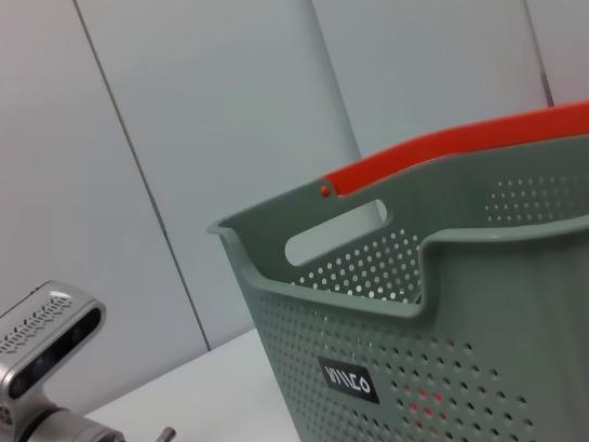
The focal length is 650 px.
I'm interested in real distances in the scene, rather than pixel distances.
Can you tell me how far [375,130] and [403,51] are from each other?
0.14 m

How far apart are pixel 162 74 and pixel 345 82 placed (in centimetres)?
24.0

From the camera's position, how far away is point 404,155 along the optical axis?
60.6 centimetres

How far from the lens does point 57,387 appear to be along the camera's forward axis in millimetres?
809

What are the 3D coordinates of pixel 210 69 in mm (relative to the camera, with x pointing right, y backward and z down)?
(-110, -852, -197)

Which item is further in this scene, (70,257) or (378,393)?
(70,257)

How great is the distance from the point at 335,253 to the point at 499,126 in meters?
0.17

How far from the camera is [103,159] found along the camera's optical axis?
2.657 feet

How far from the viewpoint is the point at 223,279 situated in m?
0.88

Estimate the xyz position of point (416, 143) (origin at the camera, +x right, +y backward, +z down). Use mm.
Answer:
(113, -606, -72)

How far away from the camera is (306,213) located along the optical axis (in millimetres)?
567

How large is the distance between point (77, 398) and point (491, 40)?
629mm

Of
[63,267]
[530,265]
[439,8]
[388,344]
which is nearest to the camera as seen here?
[530,265]

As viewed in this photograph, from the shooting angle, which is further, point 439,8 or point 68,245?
point 68,245

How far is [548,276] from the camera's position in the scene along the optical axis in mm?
234

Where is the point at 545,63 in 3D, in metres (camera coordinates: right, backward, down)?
(0.213, -0.558, -0.134)

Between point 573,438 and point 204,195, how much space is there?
65.8cm

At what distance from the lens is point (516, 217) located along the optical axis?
1.848 feet

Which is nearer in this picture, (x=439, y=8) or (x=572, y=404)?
(x=572, y=404)

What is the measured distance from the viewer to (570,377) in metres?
0.25

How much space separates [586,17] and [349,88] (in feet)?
1.32

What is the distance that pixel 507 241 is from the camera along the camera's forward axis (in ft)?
0.76

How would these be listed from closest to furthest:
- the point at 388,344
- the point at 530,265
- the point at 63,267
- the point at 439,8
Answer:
1. the point at 530,265
2. the point at 388,344
3. the point at 439,8
4. the point at 63,267
